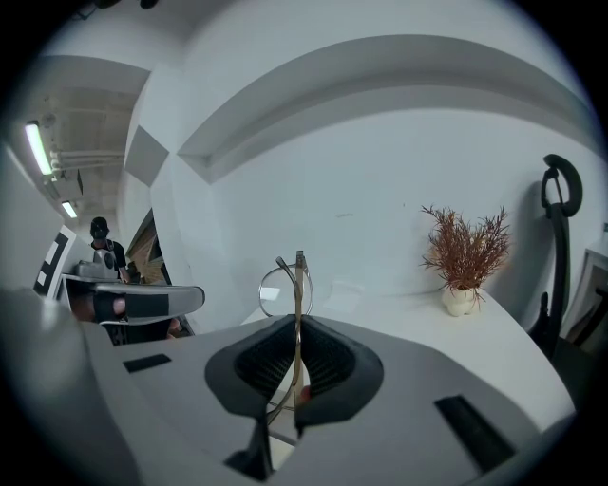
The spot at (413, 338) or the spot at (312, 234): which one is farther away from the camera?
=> spot at (312, 234)
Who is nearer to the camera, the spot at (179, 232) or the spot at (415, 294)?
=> spot at (415, 294)
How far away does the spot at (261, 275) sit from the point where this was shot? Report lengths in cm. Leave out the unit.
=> 59.4
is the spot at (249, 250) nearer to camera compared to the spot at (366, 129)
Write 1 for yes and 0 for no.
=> 0
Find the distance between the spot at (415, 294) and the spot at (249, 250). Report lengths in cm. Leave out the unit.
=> 64.1
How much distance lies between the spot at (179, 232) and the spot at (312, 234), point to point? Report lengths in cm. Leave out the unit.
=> 53.3
